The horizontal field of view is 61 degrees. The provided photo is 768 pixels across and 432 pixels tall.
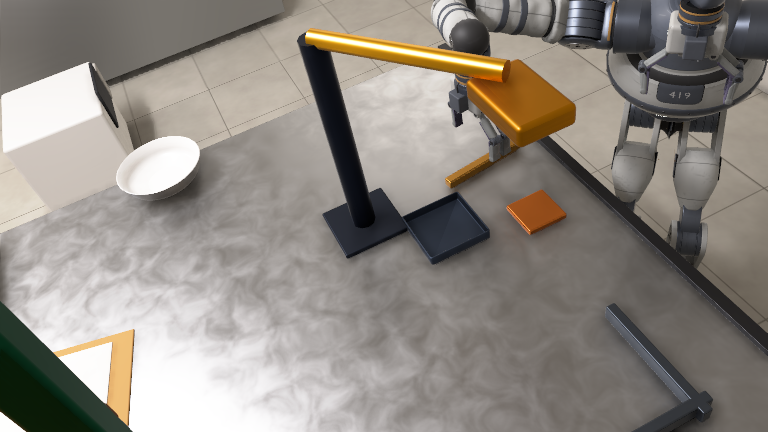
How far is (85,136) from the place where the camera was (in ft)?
9.011

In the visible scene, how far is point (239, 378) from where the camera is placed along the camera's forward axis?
114.8cm

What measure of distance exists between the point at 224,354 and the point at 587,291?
25.93 inches

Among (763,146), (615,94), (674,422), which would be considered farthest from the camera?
(615,94)

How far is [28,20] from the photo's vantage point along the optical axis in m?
3.194

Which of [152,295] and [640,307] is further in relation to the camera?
[152,295]

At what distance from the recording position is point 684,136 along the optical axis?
165.2cm

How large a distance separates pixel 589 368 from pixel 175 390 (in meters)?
0.708

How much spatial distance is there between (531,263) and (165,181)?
87.9 centimetres

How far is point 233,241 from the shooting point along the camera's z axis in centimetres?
138.3

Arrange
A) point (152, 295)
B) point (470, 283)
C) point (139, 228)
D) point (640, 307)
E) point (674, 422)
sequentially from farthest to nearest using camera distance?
1. point (139, 228)
2. point (152, 295)
3. point (470, 283)
4. point (640, 307)
5. point (674, 422)

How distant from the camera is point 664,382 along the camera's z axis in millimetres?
1004

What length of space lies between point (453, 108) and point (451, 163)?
9.21 inches

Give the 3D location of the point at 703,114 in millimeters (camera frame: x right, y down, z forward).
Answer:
(716, -227, 1464)

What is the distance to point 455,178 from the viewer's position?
4.485 ft

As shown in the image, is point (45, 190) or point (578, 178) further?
point (45, 190)

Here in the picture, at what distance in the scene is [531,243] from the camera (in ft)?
4.065

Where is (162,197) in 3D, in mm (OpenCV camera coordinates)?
(-501, -42, 1479)

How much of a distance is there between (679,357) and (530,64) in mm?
2235

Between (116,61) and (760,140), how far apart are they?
308.0 cm

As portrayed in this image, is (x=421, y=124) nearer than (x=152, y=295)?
No

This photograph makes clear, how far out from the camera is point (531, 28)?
4.550 ft

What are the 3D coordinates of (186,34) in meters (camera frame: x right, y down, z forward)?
(-1.077, -0.989, 3.564)
